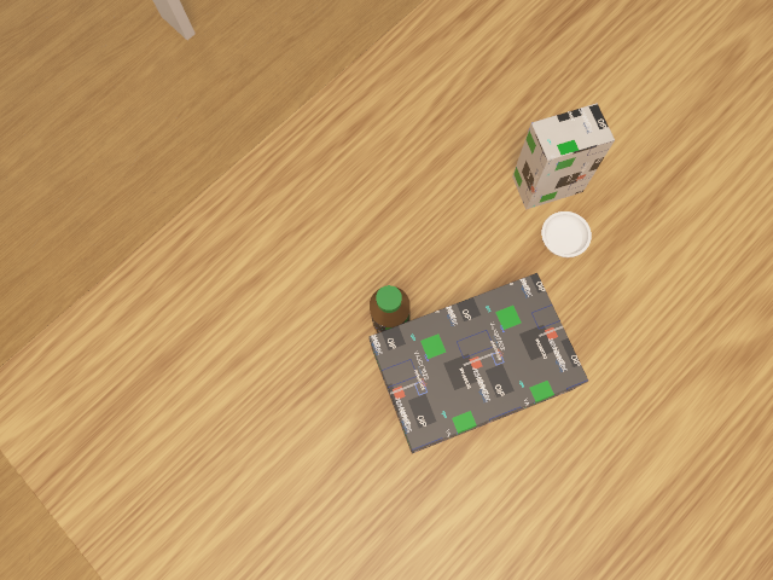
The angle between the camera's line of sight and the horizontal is 73 degrees.
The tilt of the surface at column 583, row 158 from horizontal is 90 degrees.
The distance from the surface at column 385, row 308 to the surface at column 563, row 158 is 278 mm.
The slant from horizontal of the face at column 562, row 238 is 0 degrees.
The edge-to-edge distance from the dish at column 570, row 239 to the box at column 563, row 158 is 22 mm.
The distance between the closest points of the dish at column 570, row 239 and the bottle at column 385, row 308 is 206 mm.
